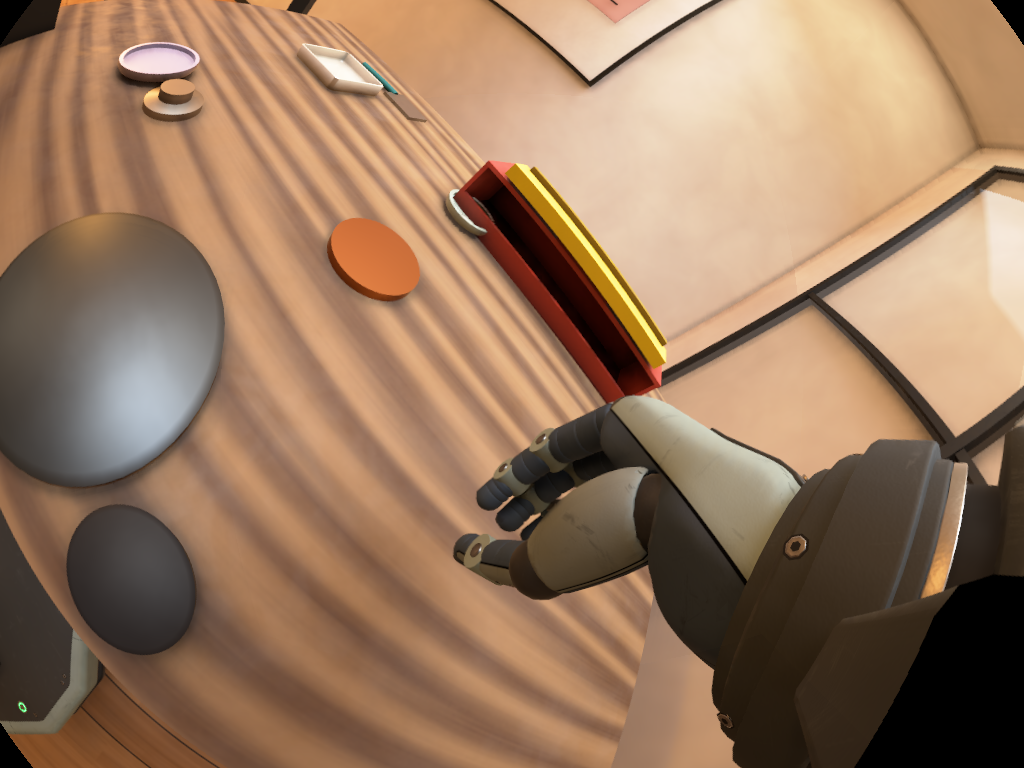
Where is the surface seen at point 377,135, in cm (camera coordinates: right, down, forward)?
(-18.1, -33.3, 39.6)

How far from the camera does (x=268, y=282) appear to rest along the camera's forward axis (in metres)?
0.213

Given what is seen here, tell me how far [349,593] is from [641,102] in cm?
185.6

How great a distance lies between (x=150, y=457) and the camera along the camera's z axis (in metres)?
0.115

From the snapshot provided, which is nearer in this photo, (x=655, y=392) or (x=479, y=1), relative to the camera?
(x=655, y=392)

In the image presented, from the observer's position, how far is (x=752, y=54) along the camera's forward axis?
0.903 metres

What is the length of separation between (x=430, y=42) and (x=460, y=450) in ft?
7.221

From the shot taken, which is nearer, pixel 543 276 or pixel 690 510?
pixel 690 510

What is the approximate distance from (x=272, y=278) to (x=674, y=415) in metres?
0.260

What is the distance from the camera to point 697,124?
1197 mm

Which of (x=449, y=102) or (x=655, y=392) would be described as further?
(x=449, y=102)

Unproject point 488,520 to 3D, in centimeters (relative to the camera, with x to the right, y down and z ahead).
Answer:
(-1.8, 10.3, 26.6)

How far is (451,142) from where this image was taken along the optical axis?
556 mm

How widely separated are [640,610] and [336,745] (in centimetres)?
34.3

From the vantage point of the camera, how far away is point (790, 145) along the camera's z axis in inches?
41.66

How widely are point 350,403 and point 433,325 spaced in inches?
4.67

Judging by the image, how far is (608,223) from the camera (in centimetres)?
158.9

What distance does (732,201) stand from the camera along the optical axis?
4.297ft

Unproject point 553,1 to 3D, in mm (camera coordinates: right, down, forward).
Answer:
(193, -1779, 1051)

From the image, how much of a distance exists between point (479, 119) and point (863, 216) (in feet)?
6.378

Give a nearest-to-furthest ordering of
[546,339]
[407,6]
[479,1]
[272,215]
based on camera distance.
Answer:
[272,215] < [546,339] < [479,1] < [407,6]

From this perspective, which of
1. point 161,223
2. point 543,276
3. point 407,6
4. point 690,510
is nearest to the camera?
point 690,510

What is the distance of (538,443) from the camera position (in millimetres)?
145
